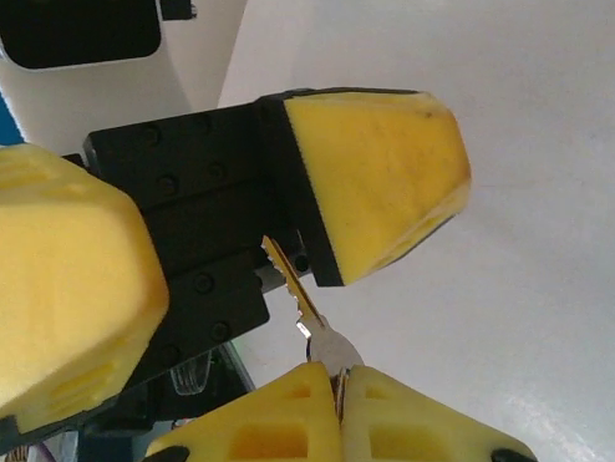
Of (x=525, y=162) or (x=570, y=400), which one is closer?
(x=570, y=400)

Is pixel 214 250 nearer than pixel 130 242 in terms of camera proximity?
No

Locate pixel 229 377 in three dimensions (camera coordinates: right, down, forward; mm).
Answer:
(-75, 143, 485)

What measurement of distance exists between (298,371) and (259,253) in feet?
0.24

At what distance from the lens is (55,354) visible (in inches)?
2.52

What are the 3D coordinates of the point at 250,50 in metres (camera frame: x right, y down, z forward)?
(-0.067, -0.214, 0.579)

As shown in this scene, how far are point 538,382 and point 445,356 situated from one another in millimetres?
57

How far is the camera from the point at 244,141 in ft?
0.51

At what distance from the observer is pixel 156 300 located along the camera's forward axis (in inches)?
2.51

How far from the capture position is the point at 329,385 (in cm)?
8.3

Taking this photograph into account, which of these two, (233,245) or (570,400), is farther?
(570,400)

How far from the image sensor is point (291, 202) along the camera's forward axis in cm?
15.2

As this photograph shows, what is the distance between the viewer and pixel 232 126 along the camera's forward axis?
15.2 cm

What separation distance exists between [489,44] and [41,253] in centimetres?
26.8

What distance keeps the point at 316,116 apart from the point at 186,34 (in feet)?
1.94

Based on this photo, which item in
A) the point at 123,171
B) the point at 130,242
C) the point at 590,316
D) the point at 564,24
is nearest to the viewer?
the point at 130,242

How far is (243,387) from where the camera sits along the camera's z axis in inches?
18.50

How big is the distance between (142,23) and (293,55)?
360mm

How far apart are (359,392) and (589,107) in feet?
0.64

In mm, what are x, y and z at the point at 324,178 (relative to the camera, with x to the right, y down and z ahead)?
(5, -15, 135)

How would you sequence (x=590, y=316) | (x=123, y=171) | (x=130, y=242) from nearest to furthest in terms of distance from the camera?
(x=130, y=242) → (x=123, y=171) → (x=590, y=316)

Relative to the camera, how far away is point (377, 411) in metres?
0.07

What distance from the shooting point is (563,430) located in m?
0.20
